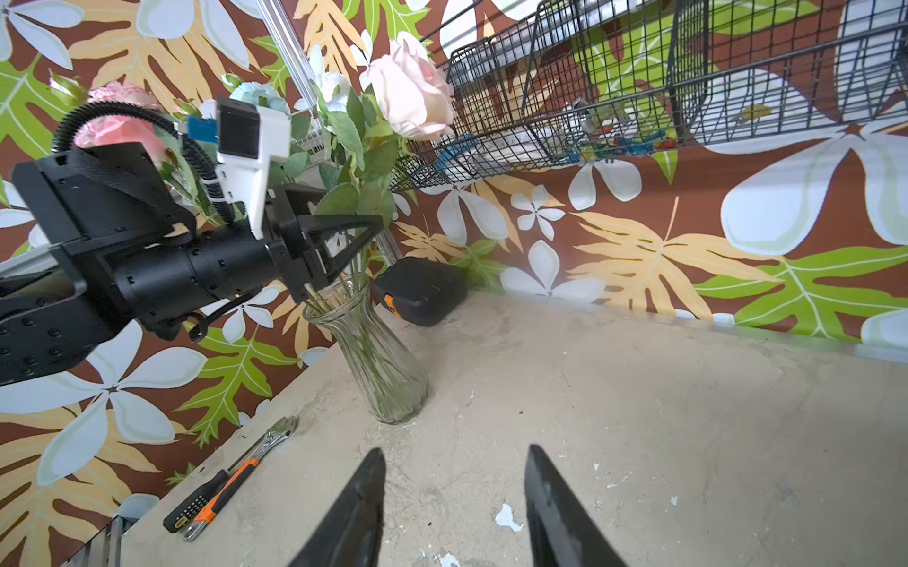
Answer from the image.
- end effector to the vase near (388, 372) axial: 0.291m
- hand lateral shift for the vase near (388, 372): left by 0.094m
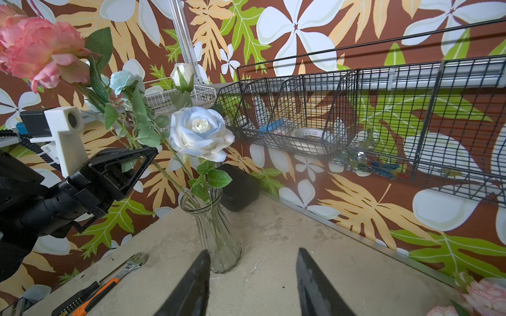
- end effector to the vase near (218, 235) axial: 0.236m
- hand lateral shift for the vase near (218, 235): left by 0.081m
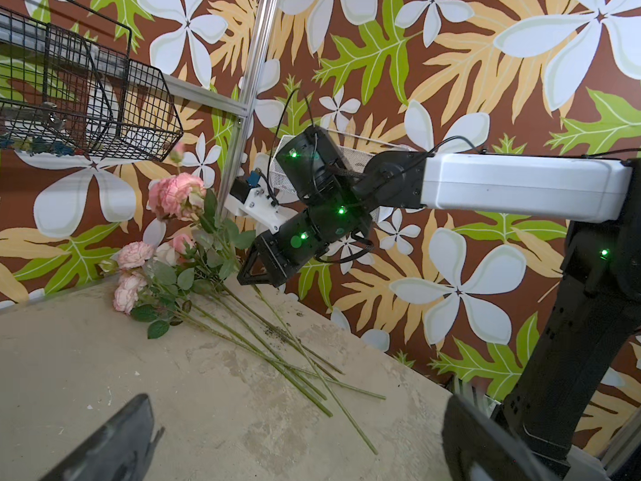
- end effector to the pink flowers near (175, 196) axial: 0.383m
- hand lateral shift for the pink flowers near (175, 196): left by 0.189m
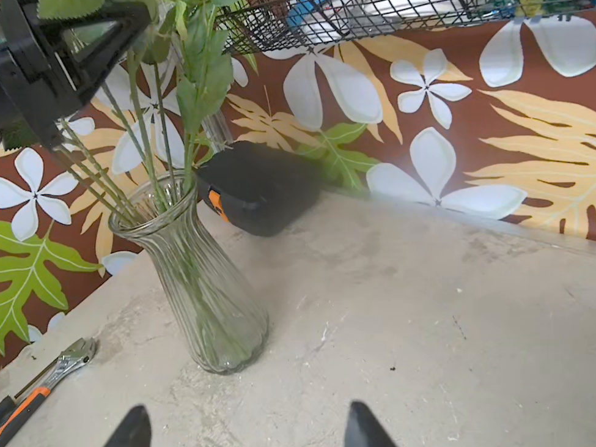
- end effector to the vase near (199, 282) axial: 0.286m
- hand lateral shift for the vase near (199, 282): left by 0.050m
